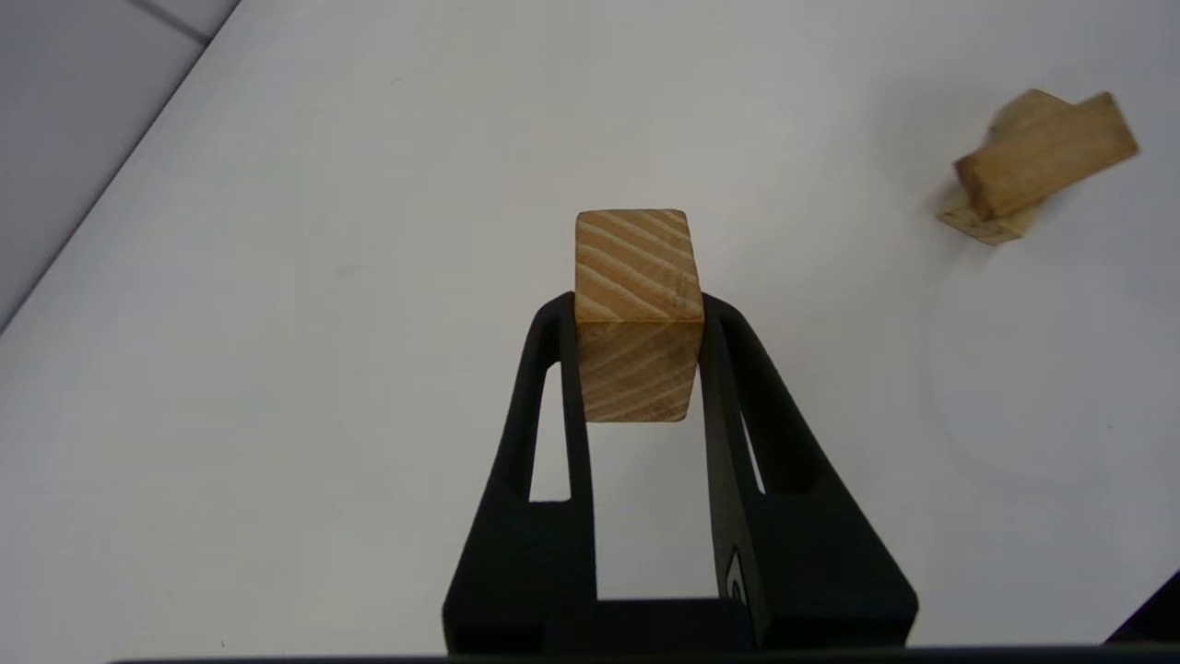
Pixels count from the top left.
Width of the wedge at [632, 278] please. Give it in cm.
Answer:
It measures about 2.5 centimeters.
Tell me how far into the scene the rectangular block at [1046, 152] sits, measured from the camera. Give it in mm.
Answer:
Its depth is about 243 millimeters.
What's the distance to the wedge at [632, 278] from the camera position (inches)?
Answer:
Somewhere near 4.8 inches.
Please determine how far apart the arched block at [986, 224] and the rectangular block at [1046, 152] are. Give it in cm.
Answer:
Looks like 3.6 centimeters.
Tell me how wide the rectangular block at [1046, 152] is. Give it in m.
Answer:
About 0.029 meters, judging by the image.
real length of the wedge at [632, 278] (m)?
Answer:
About 0.048 meters, I think.
